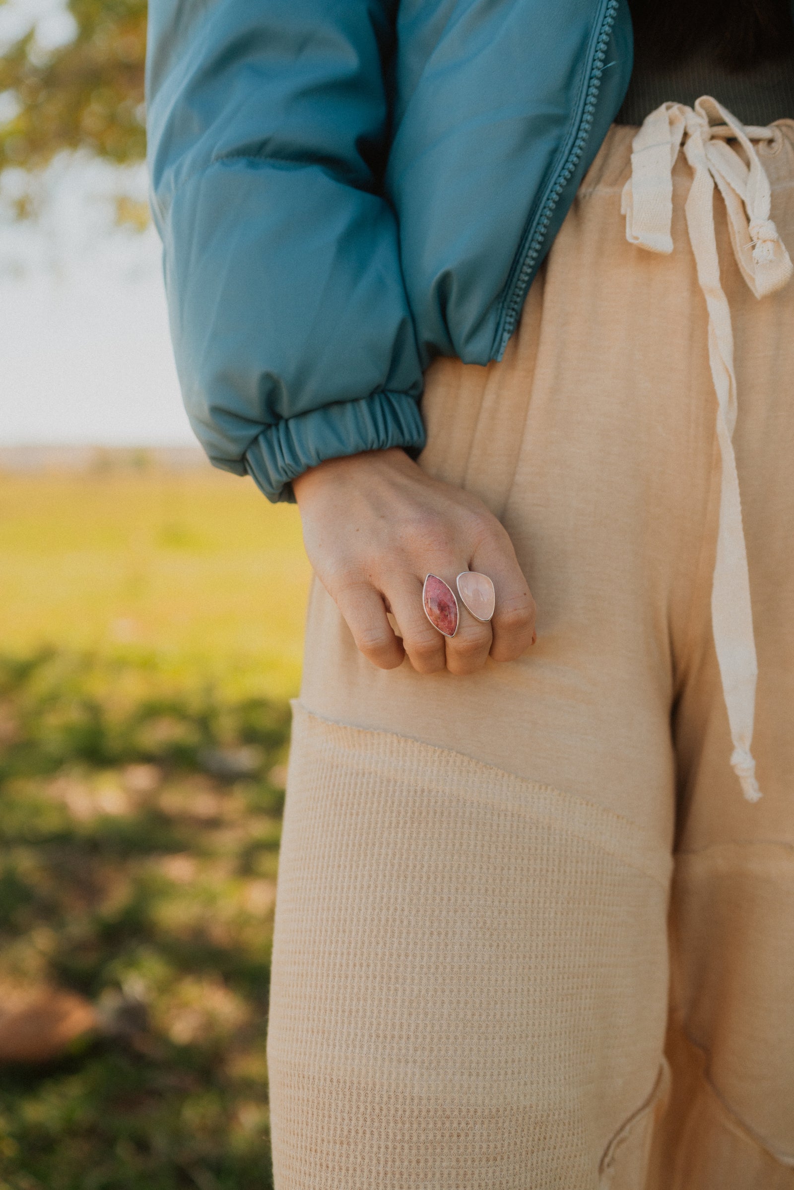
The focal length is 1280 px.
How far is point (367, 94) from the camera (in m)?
0.62
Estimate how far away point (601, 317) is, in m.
0.59
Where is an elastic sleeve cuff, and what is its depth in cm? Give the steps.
Location: (332, 438)
Edges: (246, 467), (418, 409)
Size in pixels = √((418 − 246)² + (467 − 409)²) = 182 px
Physical size ≈ 8.2 cm
Depth = focal length × physical size / size in pixels = 1280 × 8.2 / 182 = 57.7 cm
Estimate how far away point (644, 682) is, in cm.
58.8
